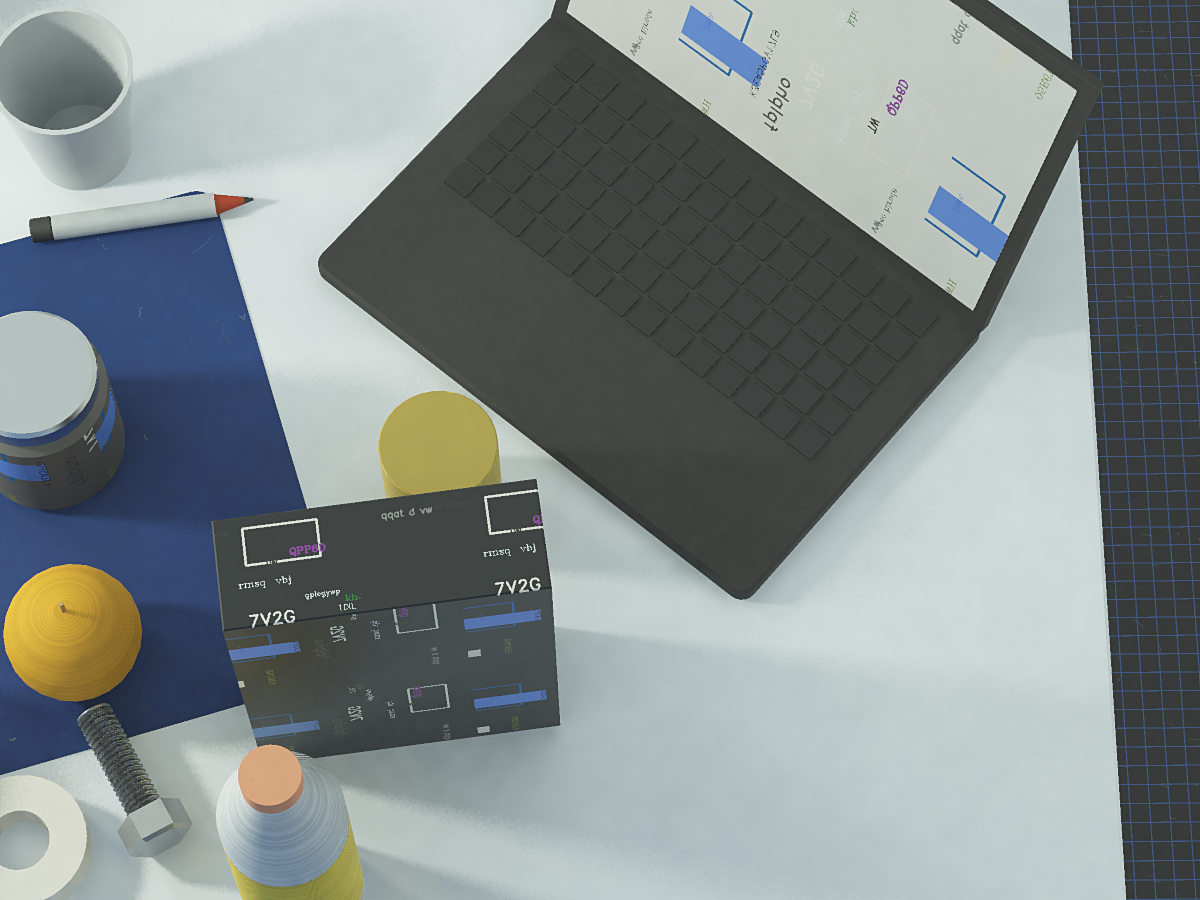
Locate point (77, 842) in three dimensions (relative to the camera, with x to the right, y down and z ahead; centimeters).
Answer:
(-27.0, 20.3, 190.6)

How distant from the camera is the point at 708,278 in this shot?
2.036 m

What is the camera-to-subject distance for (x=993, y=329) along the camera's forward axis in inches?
80.13

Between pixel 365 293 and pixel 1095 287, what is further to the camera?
pixel 1095 287

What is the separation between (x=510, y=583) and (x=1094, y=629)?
0.371 meters

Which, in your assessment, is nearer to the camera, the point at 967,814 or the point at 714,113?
the point at 967,814

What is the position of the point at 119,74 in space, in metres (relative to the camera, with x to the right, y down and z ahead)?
(-0.266, -0.208, 2.042)

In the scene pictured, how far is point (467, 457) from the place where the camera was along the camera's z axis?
1.913 meters

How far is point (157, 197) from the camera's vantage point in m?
2.072

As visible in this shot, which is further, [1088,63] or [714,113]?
[1088,63]

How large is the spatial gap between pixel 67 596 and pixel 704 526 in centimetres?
34.1

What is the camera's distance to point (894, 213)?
6.612ft

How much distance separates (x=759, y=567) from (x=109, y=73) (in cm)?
45.8

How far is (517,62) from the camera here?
2.090 m

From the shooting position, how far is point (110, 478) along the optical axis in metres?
1.997

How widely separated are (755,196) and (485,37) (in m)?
0.188

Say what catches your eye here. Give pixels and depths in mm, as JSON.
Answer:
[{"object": "bottle", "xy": [288, 829], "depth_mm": 1756}, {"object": "laptop", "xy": [723, 244], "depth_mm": 2043}]

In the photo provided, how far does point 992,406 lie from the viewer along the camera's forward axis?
2.017 metres
